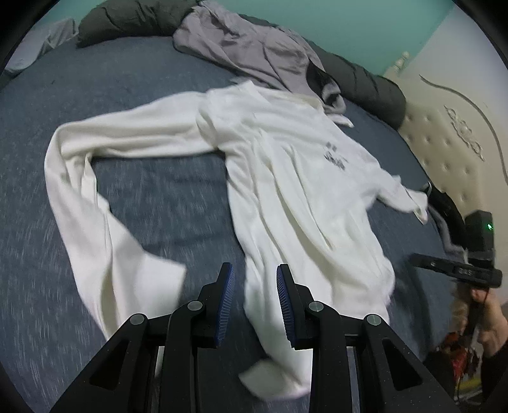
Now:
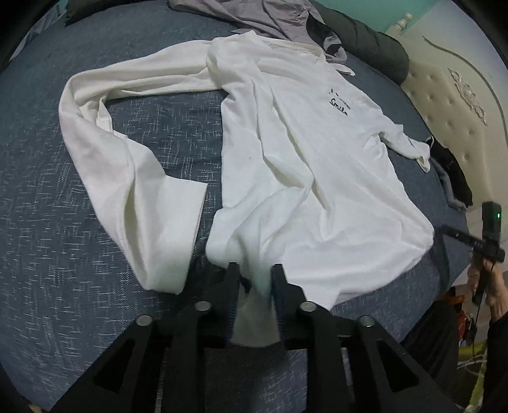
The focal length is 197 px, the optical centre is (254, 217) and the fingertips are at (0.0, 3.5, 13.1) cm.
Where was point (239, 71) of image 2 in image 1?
[235, 129]
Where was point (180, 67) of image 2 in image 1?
[167, 126]
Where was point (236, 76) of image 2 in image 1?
[233, 135]
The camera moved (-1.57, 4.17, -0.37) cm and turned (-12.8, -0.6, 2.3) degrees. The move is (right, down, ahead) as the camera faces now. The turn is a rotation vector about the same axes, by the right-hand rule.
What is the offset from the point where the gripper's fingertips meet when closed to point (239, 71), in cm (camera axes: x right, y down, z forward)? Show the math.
Same point in image 1: (235, 129)
Lens distortion: too large to triangulate
Estimated depth ≈ 22.7 cm
Right of the camera ≈ -2.2 cm
Down from the camera ≈ -21.1 cm
From the fingertips = (right, down, depth) - fingertips = (-2.2, -21.1, 22.7) - (0.0, 3.5, 13.1) = (-2.2, -24.6, 9.6) cm
Is that point where the fingertips would close? no
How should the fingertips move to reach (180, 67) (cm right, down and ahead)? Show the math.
Same point in image 1: (167, 126)
Lens distortion: too large to triangulate
Estimated depth ≈ 19.3 cm
Right of the camera ≈ -9.9 cm
Down from the camera ≈ -20.1 cm
From the fingertips = (right, down, depth) - fingertips = (-9.9, -20.1, 19.3) - (0.0, 3.5, 13.1) = (-9.9, -23.6, 6.2) cm
Is that point where the fingertips would close? no
